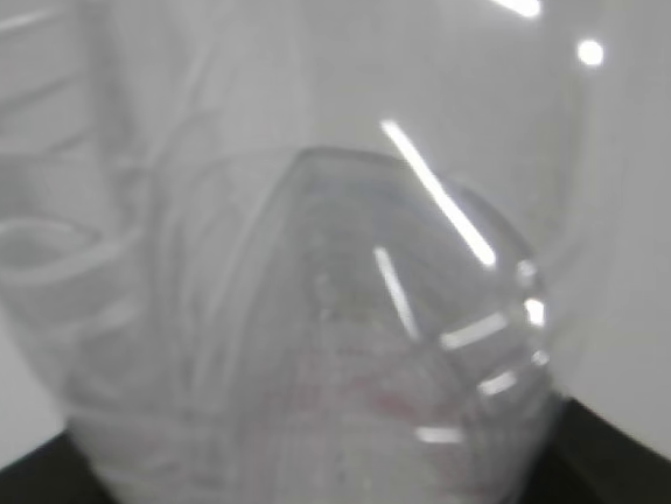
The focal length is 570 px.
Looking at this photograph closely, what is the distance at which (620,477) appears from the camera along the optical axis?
69mm

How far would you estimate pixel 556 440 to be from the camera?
78 millimetres

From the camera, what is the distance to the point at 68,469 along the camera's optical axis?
0.07 m

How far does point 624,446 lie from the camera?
7.6 centimetres

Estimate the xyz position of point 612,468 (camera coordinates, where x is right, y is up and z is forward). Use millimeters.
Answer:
(34, -26, 72)

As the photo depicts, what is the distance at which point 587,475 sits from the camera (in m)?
0.07

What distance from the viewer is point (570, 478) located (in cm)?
7.0

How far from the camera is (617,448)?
0.252ft

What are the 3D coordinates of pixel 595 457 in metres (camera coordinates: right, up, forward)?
(0.033, -0.026, 0.074)

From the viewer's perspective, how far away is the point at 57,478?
0.230 ft

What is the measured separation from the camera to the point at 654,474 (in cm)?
7.0
